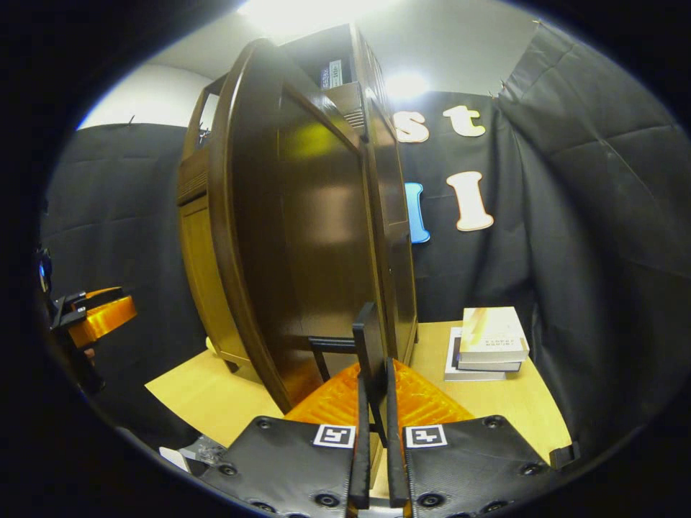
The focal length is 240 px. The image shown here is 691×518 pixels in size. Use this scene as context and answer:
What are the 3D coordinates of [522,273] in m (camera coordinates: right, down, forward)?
(0.756, 0.065, 0.780)

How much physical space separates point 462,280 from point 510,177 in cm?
59.5

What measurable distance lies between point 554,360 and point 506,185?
2.945ft

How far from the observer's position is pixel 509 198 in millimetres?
797

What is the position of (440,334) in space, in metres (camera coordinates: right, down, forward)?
(0.319, 0.293, 0.702)

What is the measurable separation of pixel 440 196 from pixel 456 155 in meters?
0.251

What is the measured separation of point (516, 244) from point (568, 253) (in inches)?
10.97

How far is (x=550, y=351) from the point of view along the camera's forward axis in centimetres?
58.2

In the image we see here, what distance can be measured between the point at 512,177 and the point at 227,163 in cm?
111.9

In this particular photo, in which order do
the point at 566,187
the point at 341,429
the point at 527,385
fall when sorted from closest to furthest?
1. the point at 341,429
2. the point at 527,385
3. the point at 566,187

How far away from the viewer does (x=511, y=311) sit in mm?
548

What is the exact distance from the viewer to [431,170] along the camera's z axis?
0.921 m

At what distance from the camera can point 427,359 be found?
22.84 inches

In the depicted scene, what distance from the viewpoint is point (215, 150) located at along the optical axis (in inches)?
3.07

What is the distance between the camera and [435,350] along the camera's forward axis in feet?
2.003

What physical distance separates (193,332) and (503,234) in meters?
1.531

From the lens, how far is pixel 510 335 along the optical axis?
0.426m

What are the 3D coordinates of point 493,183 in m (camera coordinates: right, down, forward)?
(0.645, -0.393, 0.829)

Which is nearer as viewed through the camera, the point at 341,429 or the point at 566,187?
the point at 341,429

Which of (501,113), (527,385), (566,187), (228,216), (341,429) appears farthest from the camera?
(501,113)

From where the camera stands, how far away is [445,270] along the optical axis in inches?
36.86

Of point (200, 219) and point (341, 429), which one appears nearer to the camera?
point (341, 429)

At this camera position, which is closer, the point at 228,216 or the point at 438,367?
the point at 228,216
